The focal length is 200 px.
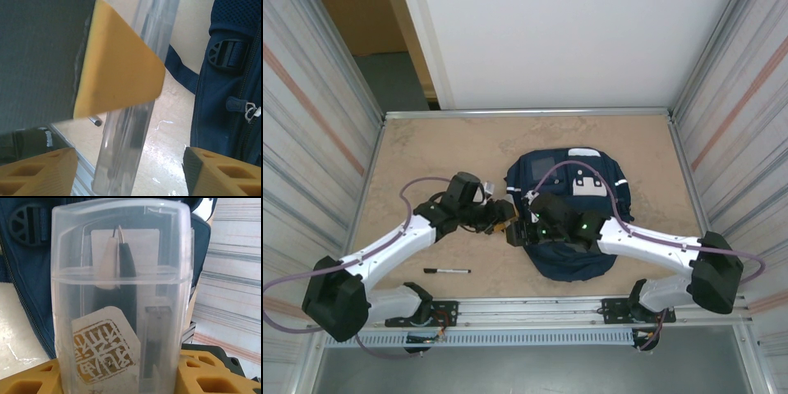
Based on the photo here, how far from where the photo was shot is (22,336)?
0.662ft

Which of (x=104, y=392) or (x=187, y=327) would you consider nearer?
(x=104, y=392)

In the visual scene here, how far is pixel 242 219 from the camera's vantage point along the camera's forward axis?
629 millimetres

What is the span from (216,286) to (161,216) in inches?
27.06

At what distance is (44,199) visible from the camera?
14.1 centimetres

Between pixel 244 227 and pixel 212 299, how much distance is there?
241mm

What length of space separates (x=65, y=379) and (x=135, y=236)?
2.23 inches

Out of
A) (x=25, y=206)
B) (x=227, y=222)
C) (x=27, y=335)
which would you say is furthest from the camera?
(x=227, y=222)

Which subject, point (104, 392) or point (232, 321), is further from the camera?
point (232, 321)

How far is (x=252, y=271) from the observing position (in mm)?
633

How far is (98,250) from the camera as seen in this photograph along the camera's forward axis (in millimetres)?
66

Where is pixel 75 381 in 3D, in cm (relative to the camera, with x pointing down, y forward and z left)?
(3.1, 7.2, 2.0)

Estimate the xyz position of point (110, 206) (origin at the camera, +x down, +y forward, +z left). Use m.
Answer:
(-0.029, 0.065, 0.007)

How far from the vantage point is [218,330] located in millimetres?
711

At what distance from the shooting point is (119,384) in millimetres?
71

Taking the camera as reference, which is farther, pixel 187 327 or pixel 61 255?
pixel 187 327

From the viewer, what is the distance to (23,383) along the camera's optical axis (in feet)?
0.231

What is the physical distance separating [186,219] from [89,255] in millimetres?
35

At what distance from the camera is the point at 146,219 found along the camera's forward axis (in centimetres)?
6.5

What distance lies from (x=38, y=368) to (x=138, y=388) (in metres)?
0.040

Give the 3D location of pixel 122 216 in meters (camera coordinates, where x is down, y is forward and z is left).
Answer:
(-0.026, 0.065, 0.003)

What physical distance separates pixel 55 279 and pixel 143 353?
0.039 m

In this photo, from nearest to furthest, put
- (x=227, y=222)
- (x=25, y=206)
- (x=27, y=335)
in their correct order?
(x=25, y=206)
(x=27, y=335)
(x=227, y=222)
